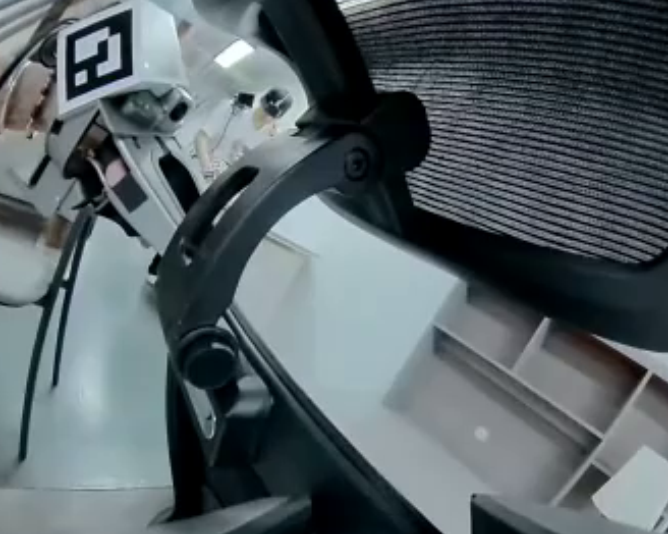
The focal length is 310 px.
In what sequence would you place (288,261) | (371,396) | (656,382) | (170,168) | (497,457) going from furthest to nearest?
(288,261)
(371,396)
(497,457)
(656,382)
(170,168)

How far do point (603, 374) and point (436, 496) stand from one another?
22.22 inches

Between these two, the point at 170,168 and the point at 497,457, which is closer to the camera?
the point at 170,168

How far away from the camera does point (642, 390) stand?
1.658 feet

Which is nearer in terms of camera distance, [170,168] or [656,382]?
[170,168]

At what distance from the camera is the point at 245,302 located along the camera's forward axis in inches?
58.05

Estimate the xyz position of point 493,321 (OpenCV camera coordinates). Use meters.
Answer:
(0.524, 0.160, 0.915)

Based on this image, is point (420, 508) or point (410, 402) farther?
point (410, 402)

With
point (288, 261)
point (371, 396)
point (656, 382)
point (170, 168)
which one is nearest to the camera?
point (170, 168)

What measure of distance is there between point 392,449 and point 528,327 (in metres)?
0.565

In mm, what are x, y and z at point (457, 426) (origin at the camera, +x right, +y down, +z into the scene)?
(407, 522, 869)

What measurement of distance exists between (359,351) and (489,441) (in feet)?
2.154

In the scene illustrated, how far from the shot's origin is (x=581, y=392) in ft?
2.027

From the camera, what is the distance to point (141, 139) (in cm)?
22.1

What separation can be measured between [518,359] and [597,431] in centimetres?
29.7

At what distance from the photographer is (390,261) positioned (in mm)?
1376

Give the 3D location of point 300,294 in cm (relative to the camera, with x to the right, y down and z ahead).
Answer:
(-17.6, 13.9, 161.8)

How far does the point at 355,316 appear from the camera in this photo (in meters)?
1.371

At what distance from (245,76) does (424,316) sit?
4678mm

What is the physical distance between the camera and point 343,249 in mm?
1603

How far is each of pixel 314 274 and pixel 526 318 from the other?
1.068 metres

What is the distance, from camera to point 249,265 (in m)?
1.439

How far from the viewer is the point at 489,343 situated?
2.935ft
